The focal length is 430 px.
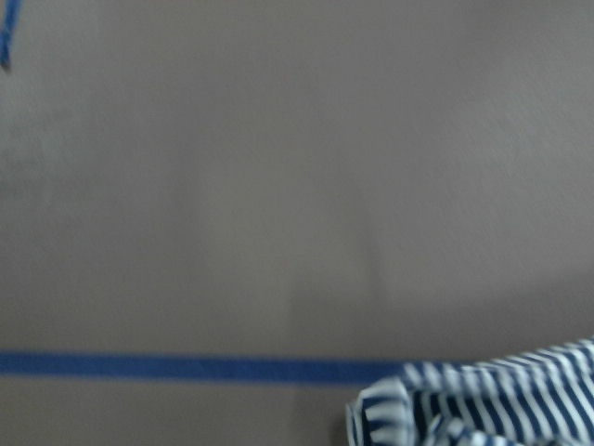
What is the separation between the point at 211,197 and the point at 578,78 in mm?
189

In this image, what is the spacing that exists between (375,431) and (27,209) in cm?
19.2

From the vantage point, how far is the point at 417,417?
174 mm

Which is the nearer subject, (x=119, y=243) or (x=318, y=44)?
(x=119, y=243)

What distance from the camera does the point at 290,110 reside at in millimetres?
218

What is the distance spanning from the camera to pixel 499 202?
0.196 m

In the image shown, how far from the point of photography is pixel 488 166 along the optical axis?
0.201m

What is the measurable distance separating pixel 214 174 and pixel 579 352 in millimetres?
176

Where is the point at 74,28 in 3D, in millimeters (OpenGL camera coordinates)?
(-127, 112, -245)

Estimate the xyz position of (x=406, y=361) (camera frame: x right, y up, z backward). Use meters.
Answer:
(0.045, -0.056, -0.178)

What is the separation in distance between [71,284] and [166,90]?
10.8 centimetres

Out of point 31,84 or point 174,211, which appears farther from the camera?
point 31,84

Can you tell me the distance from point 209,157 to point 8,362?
0.129 meters

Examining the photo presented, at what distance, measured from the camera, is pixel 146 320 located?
19.2 cm

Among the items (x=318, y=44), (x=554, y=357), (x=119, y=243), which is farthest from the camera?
(x=318, y=44)

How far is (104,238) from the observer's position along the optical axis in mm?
206

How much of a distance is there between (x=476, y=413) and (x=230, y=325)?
0.349ft

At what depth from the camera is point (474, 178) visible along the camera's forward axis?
0.200 m

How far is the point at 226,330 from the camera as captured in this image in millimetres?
188

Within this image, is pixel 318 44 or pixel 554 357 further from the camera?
pixel 318 44

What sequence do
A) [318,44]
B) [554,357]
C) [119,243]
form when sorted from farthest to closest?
[318,44] → [119,243] → [554,357]

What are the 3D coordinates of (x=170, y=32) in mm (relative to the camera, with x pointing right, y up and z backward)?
(-70, 107, -238)

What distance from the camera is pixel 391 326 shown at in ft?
0.600
